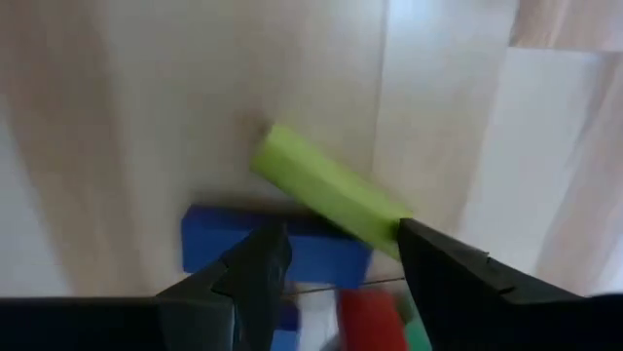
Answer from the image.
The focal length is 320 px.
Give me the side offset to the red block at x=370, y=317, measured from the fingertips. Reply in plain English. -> It's 1.2 cm right.
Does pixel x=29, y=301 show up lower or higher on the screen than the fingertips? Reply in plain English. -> In the picture, pixel x=29, y=301 appears lower than the fingertips.
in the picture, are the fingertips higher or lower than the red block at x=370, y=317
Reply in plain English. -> In the picture, the fingertips appear higher than the red block at x=370, y=317.
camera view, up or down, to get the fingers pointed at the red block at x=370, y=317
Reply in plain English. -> Down, in its own frame.
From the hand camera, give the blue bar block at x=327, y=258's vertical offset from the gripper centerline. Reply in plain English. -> Nudge it 2.0 cm down.
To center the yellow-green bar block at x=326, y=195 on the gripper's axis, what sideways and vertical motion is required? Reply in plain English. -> Correction is 0.8 cm left and 1.3 cm up.
